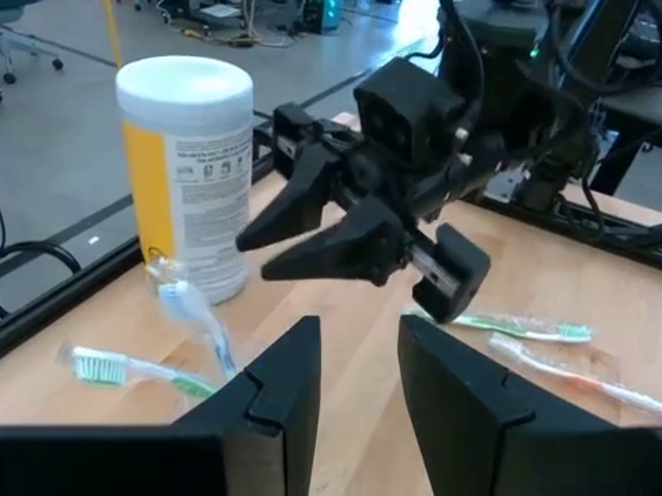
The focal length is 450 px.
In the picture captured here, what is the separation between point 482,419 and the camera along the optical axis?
0.209 feet

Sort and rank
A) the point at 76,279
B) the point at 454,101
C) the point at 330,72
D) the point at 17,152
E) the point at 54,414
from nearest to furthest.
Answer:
the point at 454,101
the point at 54,414
the point at 76,279
the point at 17,152
the point at 330,72

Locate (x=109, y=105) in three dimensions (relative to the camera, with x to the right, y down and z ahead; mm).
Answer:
(-1426, -919, 2818)

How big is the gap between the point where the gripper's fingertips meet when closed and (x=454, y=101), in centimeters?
17.6

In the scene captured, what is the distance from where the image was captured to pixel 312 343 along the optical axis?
0.088 meters

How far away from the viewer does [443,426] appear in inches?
3.06

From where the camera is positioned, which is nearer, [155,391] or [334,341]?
[155,391]

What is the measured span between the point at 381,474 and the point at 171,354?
204mm

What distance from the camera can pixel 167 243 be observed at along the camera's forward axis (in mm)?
390

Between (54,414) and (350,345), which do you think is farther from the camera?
(350,345)

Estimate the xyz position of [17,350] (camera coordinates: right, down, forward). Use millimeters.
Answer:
(-272, 89, 374)

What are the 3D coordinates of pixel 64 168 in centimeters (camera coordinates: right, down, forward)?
(-133.7, -39.7, 217.9)

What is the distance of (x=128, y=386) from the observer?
1.190ft

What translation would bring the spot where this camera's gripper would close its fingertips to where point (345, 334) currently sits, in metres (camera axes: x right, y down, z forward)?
(0.008, 0.065, 0.330)

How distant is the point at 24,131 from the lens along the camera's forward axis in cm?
242.6

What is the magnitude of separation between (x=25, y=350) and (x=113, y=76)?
11.119 feet

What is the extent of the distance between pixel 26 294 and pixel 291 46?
3.594 m

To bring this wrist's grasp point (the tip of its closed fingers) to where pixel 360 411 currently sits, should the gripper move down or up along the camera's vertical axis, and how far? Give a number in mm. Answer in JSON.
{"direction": "down", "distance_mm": 117}

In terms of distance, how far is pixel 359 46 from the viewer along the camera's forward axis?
458.4 cm

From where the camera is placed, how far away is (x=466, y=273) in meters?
0.243

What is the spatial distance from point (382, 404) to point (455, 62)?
0.888 feet

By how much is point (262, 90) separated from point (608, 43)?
10.265 feet

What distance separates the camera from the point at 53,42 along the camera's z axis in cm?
359.3

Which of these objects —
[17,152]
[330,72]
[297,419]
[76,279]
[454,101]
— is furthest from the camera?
[330,72]

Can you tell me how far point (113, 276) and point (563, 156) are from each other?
56.6 cm

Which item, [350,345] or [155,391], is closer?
[155,391]

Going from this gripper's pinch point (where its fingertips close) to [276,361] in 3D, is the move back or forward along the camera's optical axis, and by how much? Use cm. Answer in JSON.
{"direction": "back", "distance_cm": 3.1}
